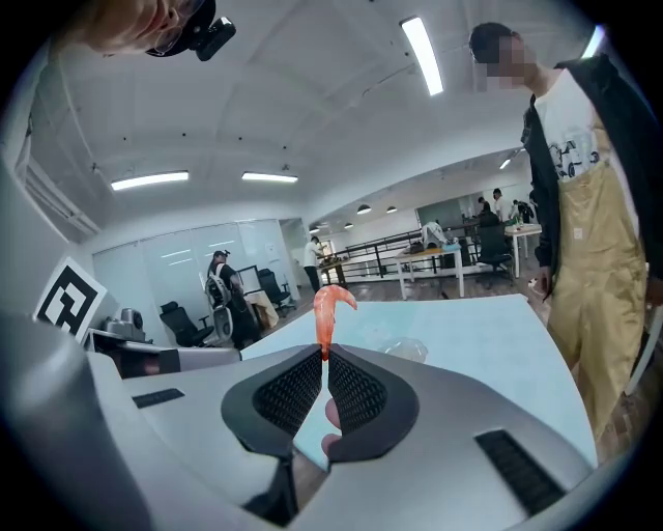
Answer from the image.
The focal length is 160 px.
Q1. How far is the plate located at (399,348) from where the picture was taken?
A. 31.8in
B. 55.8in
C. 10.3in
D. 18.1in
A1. D. 18.1in

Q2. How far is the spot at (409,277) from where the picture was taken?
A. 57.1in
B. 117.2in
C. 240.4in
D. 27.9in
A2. B. 117.2in

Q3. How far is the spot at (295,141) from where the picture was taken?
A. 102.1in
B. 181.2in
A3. A. 102.1in

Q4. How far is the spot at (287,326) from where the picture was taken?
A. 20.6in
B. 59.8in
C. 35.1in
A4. C. 35.1in

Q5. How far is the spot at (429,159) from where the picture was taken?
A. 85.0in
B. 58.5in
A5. A. 85.0in

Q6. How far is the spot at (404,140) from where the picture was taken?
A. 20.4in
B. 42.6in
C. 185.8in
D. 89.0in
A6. D. 89.0in

